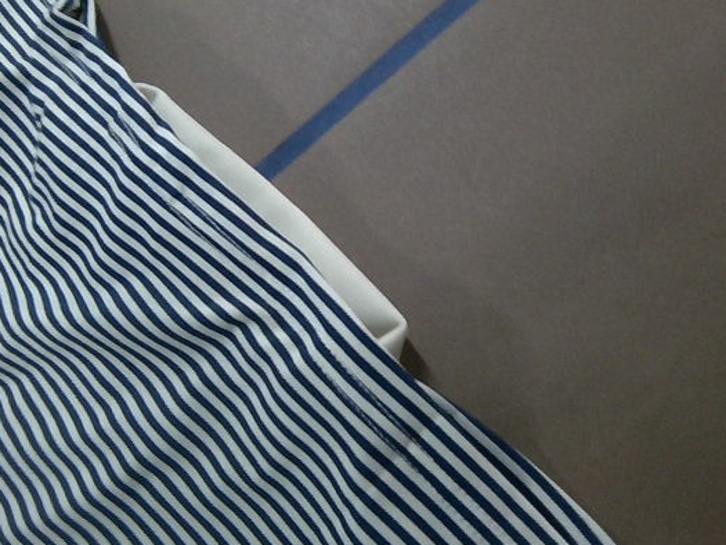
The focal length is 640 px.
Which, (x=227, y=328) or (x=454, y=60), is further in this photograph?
(x=454, y=60)

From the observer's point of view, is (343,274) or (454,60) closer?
(343,274)

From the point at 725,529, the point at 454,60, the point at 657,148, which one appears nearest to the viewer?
the point at 725,529

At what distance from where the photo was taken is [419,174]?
0.244 meters

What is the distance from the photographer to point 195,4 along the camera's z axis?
0.944 ft

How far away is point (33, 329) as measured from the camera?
9.96 inches

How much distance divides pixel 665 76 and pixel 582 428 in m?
0.127

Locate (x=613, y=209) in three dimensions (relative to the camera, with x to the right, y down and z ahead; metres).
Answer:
(0.087, -0.022, 0.224)

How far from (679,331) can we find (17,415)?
25.1 cm

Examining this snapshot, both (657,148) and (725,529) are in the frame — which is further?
(657,148)

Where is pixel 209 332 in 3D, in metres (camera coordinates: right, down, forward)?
(-0.056, 0.022, 0.231)

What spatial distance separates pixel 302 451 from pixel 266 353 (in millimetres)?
36

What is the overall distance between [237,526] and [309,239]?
0.351 ft

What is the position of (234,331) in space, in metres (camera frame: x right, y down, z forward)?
(-0.046, 0.021, 0.229)

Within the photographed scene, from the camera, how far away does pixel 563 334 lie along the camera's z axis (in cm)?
22.0

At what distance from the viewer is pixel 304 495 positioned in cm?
21.9

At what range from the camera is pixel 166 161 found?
24.4cm

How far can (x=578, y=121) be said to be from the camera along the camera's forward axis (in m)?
0.234

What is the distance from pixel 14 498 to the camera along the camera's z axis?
0.248 m

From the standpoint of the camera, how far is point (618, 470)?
20.6 centimetres

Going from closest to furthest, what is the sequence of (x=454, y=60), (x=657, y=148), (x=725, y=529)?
(x=725, y=529) → (x=657, y=148) → (x=454, y=60)

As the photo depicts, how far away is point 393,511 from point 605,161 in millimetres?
141

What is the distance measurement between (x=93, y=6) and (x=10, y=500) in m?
0.215
